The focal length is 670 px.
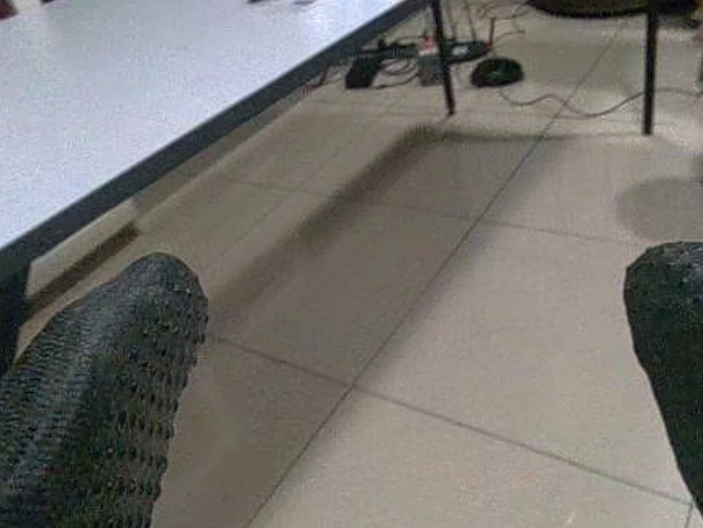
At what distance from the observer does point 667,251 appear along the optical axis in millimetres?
94

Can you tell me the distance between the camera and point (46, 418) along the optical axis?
63 millimetres

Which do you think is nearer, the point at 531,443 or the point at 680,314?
the point at 680,314

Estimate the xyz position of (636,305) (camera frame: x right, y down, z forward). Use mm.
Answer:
(43, 6, 100)

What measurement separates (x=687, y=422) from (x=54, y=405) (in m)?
0.075

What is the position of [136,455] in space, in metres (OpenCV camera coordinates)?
(-0.024, 0.022, 0.077)

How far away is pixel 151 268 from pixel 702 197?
144.8cm

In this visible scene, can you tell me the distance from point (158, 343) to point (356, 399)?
104.5 centimetres

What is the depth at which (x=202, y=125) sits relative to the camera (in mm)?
467

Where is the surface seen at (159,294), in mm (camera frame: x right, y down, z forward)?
(-25, 4, 87)

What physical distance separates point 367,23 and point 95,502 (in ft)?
1.849

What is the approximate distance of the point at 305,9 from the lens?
2.121 feet

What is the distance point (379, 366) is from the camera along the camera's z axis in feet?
3.802

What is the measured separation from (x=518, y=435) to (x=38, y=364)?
98.8cm

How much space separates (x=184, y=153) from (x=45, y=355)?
41.0cm

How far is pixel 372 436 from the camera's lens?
1045 millimetres

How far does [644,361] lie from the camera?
0.097m

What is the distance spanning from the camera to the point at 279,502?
3.240 ft

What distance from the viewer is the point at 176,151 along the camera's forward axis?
457 mm

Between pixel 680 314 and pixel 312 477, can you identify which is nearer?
pixel 680 314
